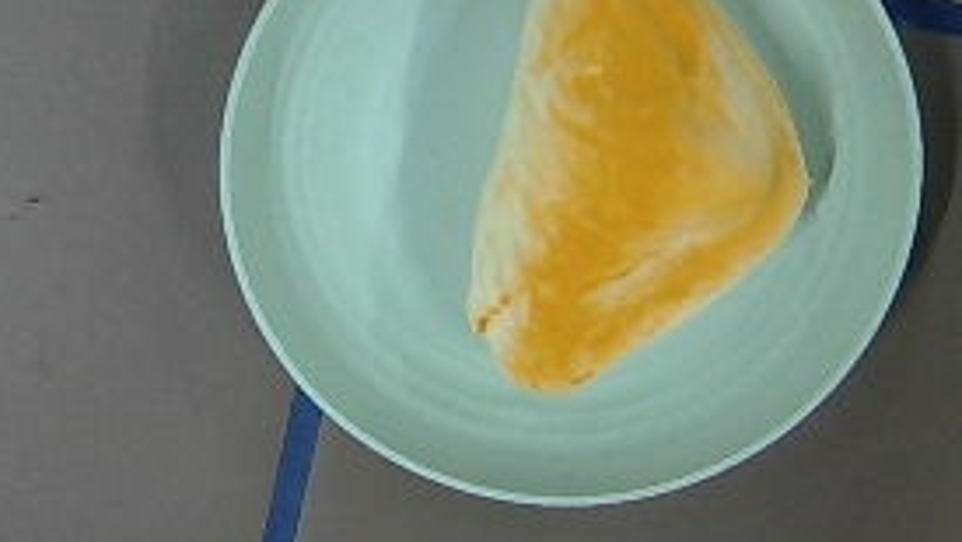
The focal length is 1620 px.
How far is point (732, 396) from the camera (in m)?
0.473
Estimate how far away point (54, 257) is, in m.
0.483
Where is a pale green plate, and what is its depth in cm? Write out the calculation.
Location: (379, 57)
Endpoints: (222, 166), (918, 166)
Size in the image = 918 − 222 = 696 px
Actual size ≈ 19.5 cm
Distance from the camera = focal length × actual size ÷ size in the image = 1620 × 19.5 ÷ 696 = 45.4 cm
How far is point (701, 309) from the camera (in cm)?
47.1
